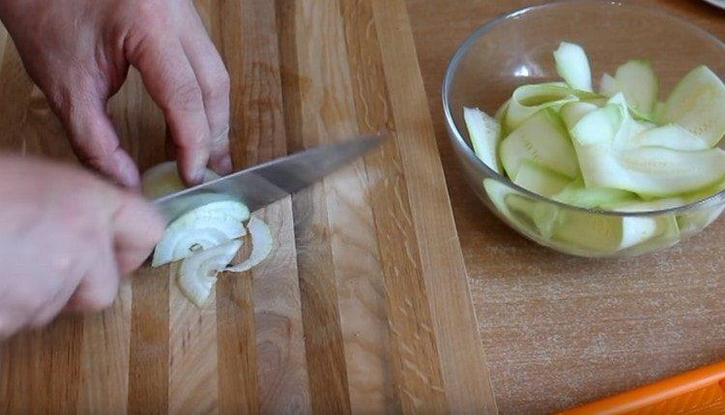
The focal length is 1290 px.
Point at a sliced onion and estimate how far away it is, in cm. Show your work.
Pixel: (201, 230)
Edges: (154, 253), (246, 208)
Apparent size = √((246 - 154)² + (253 - 208)²) = 102 px
Actual size ≈ 6.9 cm
Distance = focal length × actual size / apparent size = 1290 × 6.9 / 102 = 87.3 cm
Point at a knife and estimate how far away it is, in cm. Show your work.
Pixel: (269, 178)
Edges: (160, 209), (381, 141)
Apparent size = √((381 - 160)² + (209 - 141)²) = 231 px
Actual size ≈ 15.7 cm
Distance = focal length × actual size / apparent size = 1290 × 15.7 / 231 = 87.7 cm
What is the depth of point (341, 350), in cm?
83.6
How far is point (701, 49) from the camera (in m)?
0.957
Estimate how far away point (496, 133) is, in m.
0.904
